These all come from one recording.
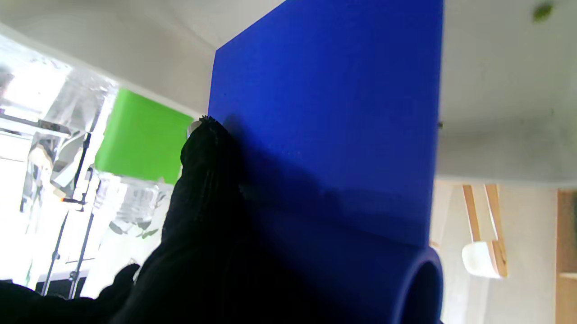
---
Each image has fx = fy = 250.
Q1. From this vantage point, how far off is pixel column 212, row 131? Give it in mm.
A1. 98 mm

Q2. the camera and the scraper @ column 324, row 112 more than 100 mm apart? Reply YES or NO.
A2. NO

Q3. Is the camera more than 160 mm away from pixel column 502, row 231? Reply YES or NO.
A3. YES

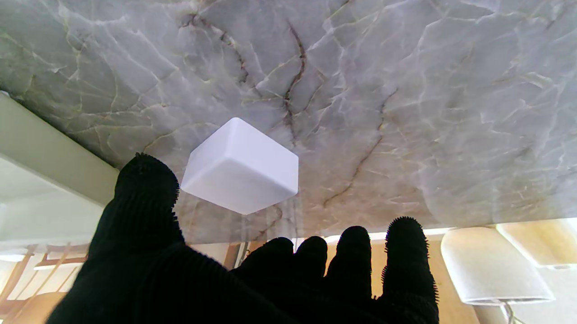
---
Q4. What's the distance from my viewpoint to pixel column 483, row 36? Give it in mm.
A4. 104 mm

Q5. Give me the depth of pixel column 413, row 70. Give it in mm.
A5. 119 mm

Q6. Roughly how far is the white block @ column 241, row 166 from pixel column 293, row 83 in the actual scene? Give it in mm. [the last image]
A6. 55 mm

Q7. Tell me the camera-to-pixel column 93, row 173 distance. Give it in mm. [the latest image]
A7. 166 mm

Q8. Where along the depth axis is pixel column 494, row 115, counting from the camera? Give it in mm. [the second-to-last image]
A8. 174 mm

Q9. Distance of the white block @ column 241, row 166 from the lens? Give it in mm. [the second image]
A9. 143 mm

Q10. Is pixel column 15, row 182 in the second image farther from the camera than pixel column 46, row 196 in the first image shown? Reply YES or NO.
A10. NO

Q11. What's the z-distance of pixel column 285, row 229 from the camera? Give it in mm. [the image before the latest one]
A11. 70 mm

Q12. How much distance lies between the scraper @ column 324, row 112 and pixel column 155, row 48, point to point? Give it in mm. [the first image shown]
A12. 125 mm

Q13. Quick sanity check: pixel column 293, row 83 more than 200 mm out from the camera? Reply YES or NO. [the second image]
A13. NO

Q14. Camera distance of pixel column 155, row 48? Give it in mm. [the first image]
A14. 146 mm

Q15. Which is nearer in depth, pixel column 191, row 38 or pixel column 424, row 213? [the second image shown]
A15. pixel column 191, row 38

